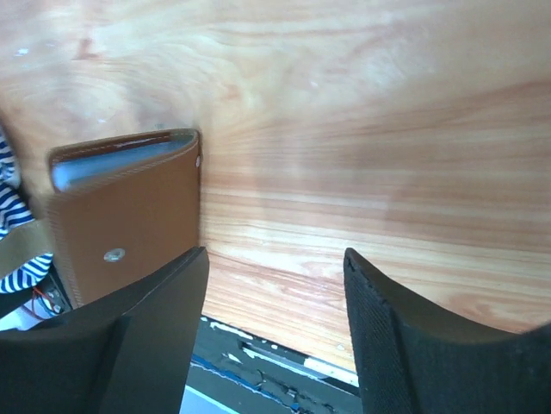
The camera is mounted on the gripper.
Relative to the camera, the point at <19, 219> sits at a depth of 37.7 centimetres.
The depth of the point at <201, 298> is 14.2 centimetres.
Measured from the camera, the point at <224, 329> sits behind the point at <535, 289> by 15.8 centimetres.
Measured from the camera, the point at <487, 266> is 14.2 centimetres away.
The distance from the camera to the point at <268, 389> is 29.7 centimetres.
